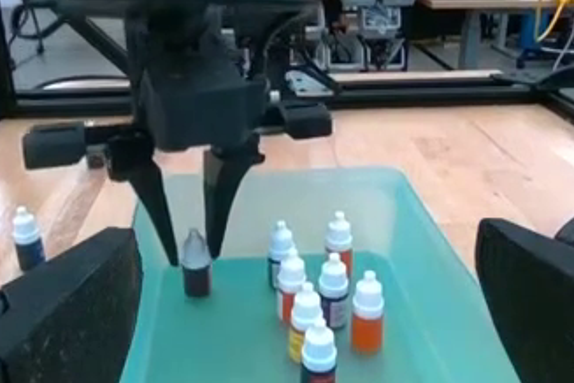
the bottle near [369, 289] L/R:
Right
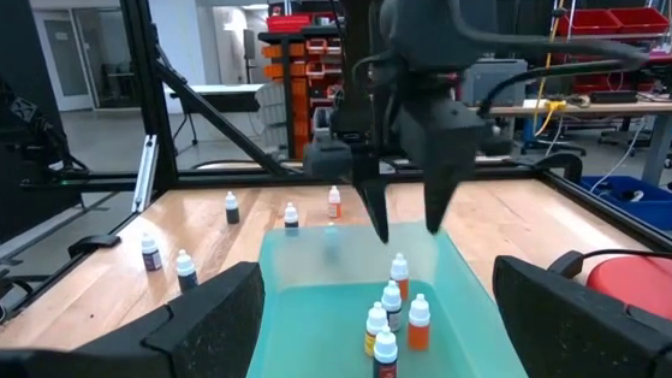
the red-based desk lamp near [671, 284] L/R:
Right
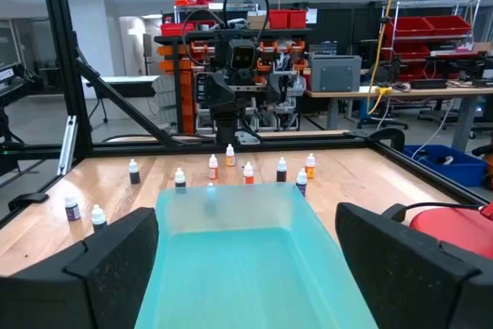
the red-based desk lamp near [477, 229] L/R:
Right
